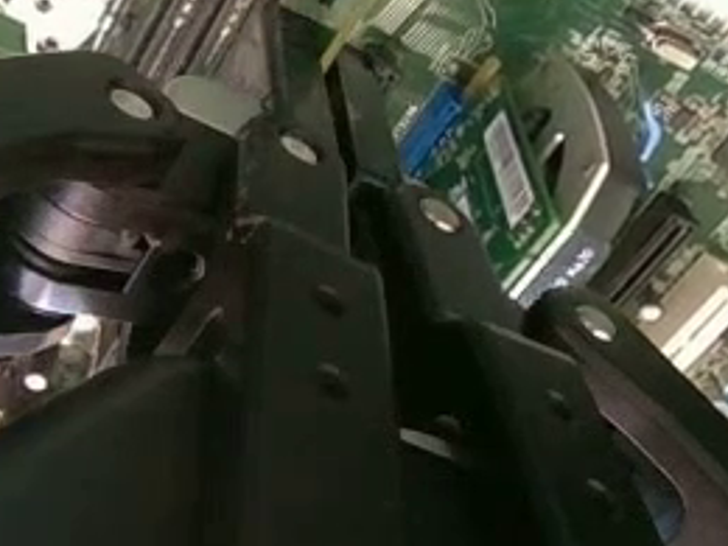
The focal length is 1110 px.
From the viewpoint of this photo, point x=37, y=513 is 7.2cm away.
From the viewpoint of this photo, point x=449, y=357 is 10.9cm away.
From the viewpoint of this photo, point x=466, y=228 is 13.5cm away.
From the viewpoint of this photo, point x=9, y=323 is 10.7cm away.
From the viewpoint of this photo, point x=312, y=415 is 8.3cm away.
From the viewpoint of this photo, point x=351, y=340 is 9.4cm away.
